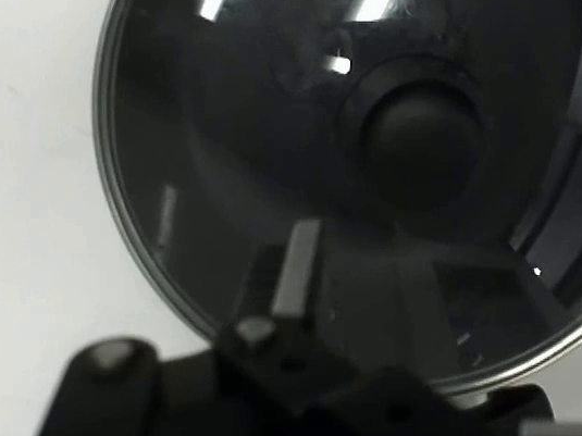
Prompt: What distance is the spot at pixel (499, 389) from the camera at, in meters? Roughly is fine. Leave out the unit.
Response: 0.36

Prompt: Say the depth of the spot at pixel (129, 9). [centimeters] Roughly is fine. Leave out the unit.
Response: 31

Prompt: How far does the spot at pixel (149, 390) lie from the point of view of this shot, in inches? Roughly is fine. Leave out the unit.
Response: 4

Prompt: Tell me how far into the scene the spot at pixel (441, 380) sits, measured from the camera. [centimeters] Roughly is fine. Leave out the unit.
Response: 35

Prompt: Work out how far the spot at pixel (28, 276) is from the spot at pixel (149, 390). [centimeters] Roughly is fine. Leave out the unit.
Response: 37

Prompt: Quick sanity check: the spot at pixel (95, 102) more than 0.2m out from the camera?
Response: yes

